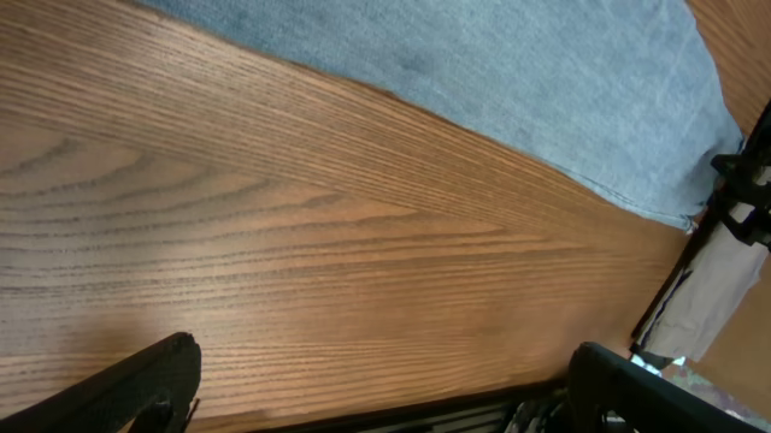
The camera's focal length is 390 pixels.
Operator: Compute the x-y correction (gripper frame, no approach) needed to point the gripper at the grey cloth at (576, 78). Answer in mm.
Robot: 158 right; 34 up
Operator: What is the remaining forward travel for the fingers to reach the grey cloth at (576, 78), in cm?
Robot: 27.1
